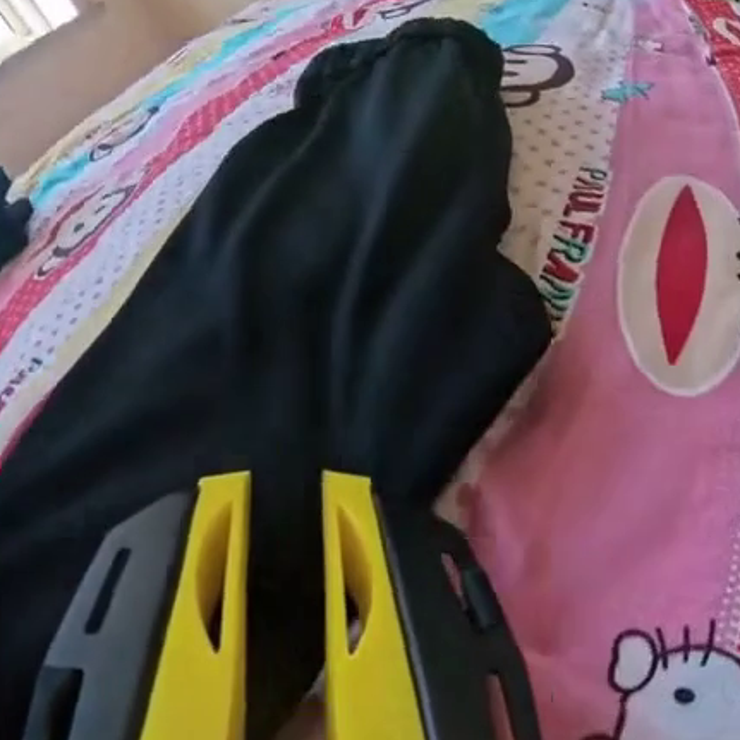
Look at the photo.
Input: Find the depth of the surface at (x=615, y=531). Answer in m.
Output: The surface at (x=615, y=531) lies at roughly 0.161 metres from the camera.
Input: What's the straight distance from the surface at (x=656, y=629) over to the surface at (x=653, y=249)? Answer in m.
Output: Straight-line distance, the surface at (x=656, y=629) to the surface at (x=653, y=249): 0.207 metres.
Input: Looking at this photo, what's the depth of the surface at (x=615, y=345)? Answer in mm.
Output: The surface at (x=615, y=345) sits 223 millimetres from the camera.
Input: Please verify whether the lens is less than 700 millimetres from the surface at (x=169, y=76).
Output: no
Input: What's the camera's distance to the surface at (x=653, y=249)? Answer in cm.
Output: Along the camera's viewing axis, the surface at (x=653, y=249) is 25.8 centimetres out.
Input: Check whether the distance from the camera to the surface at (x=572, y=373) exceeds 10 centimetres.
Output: yes
